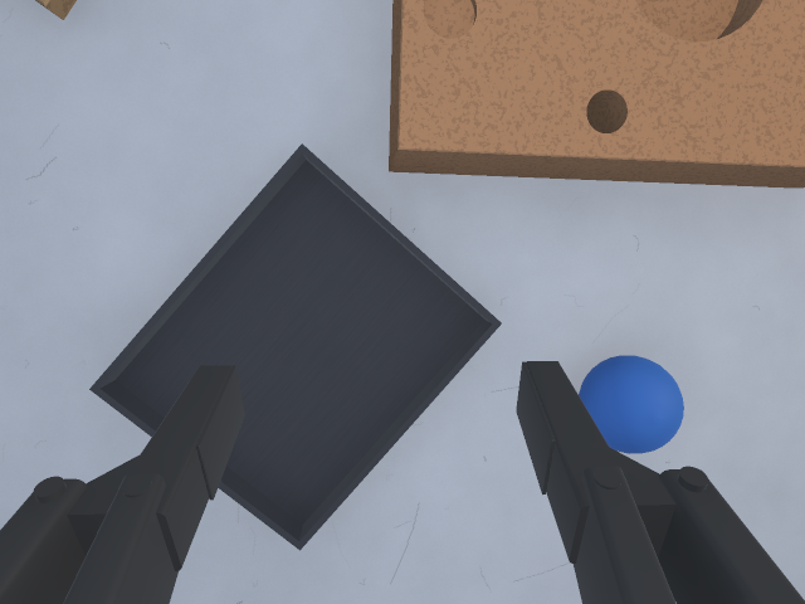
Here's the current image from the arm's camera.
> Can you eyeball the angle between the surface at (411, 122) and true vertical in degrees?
90°
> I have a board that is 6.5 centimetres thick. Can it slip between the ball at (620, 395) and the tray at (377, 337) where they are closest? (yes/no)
No
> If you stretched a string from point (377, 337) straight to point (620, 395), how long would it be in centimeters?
10.6 centimetres
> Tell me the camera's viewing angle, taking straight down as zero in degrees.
8°
